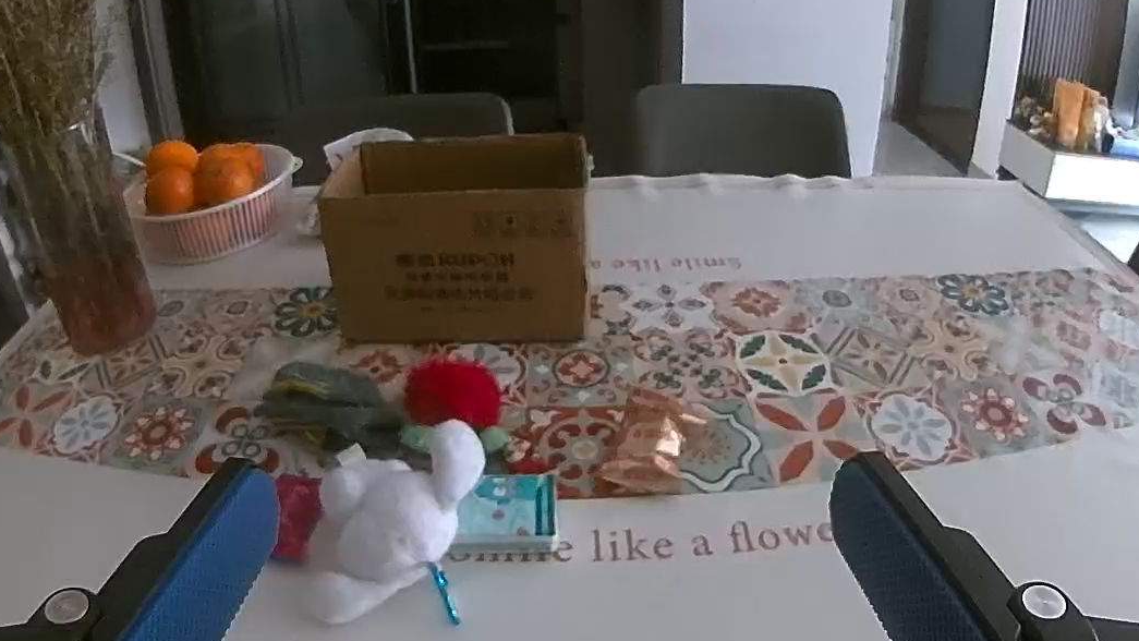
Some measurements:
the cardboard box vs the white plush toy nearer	The white plush toy.
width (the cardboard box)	23cm.
